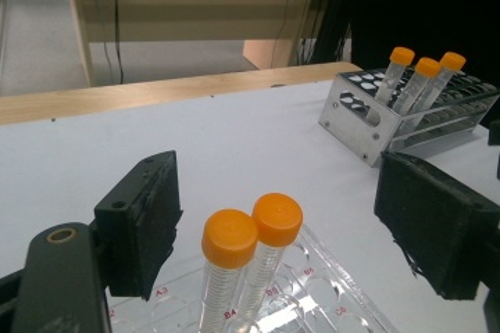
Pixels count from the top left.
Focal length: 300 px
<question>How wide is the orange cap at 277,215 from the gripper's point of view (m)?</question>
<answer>about 0.019 metres</answer>
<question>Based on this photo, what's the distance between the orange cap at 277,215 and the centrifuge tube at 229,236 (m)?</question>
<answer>about 0.022 metres</answer>
